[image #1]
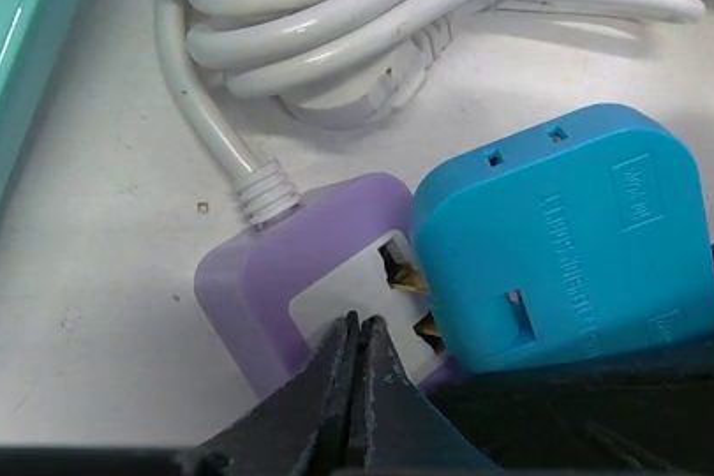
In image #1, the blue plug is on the right.
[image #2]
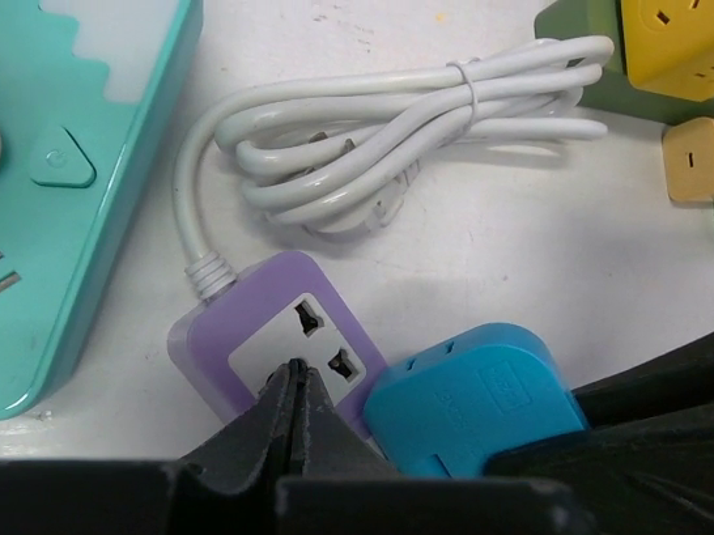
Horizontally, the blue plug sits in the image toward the right.
